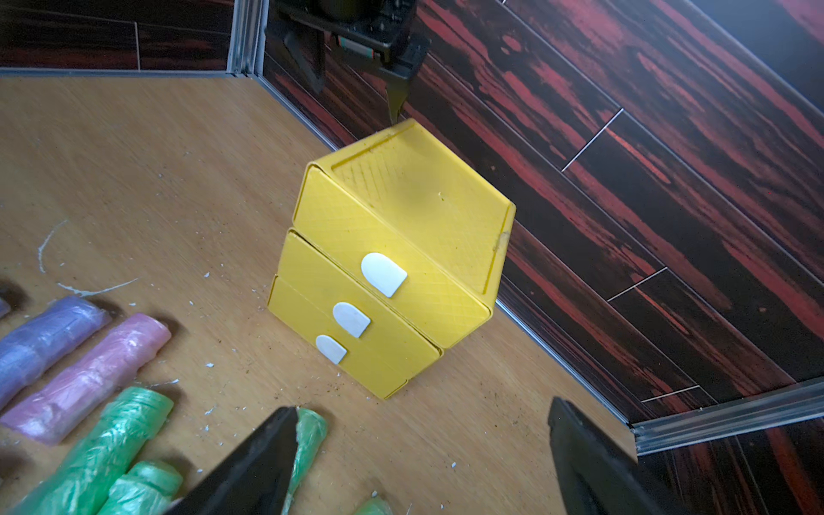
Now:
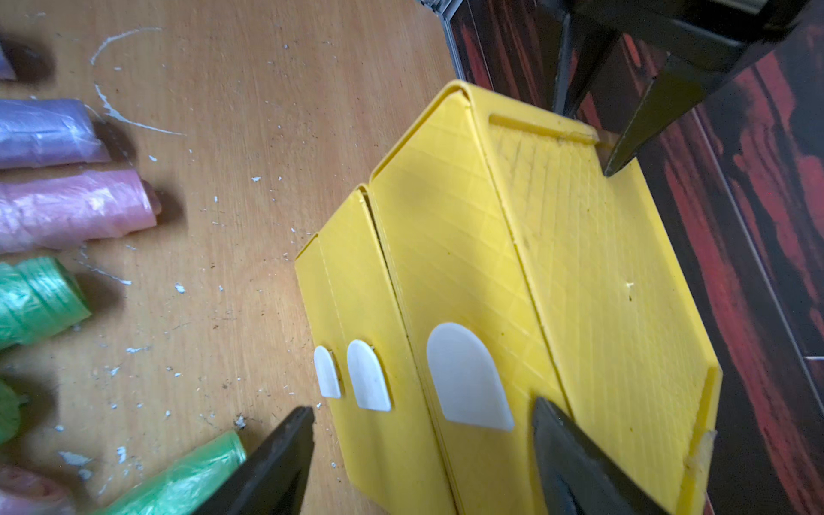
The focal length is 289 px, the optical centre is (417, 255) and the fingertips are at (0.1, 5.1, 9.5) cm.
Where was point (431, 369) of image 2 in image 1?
[373, 282]
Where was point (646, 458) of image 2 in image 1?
[468, 255]
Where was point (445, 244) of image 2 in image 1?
[344, 228]
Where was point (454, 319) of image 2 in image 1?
[365, 254]
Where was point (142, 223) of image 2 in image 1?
[164, 339]
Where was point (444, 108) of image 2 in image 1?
[310, 175]
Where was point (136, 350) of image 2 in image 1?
[211, 410]
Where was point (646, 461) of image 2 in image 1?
[468, 256]
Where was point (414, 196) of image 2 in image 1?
[322, 215]
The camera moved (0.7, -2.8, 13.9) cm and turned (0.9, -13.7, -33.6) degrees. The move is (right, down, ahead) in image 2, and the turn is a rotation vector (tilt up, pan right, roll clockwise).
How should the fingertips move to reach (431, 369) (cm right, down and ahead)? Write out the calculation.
Same point in image 1: (373, 282)
Lens distortion: small
Corrected for the turn = (373, 282) rotated by (-0.9, 13.7, 33.6) degrees = (430, 277)
Disparity in y = 277 - 369 = -92 px
Pixels from centre = 277 - 255 = 22 px
Depth = (focal length * move down - pixels from centre * move ahead) / disparity = (289 * (-2.8) - 22 * 13.9) / (-92) = (-809.2 - 305.8) / (-92) = -1115 / (-92) = 12.1 cm
Right of the camera: about 0.6 cm
Down from the camera: about 4.5 cm
From the fingertips = (right, down, depth) - fingertips = (0.6, 4.5, 12.1) - (0.1, 5.1, 9.5) = (0.5, -0.6, 2.6) cm
Between the fingers? no
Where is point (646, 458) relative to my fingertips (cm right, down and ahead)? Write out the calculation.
Same point in image 1: (468, 255)
Lens distortion: small, but non-square pixels can throw off triangulation
Estimated depth: about 11.3 cm
Right of the camera: about 9.0 cm
Down from the camera: about 7.4 cm
From the fingertips = (right, down, depth) - fingertips = (9.0, 7.4, 11.3) - (0.1, 5.1, 9.5) = (8.9, 2.3, 1.8) cm
Between the fingers? no
